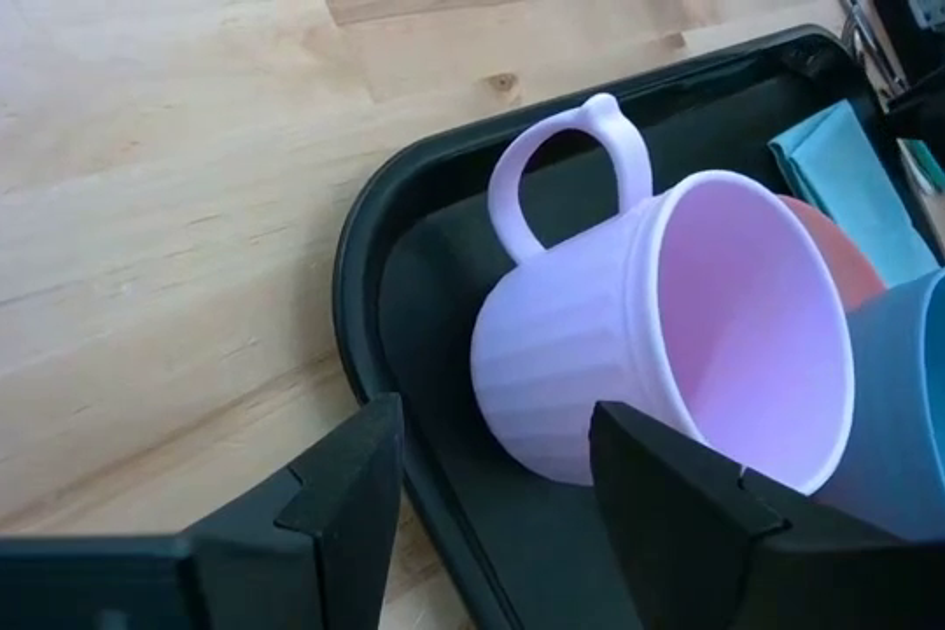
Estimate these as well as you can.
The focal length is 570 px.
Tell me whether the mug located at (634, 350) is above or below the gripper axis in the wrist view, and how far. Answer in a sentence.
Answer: Shift 0.5cm up to line up.
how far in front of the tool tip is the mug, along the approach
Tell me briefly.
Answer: Estimated 2.2cm.
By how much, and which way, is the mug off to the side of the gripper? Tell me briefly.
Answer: Around 3.2cm right.
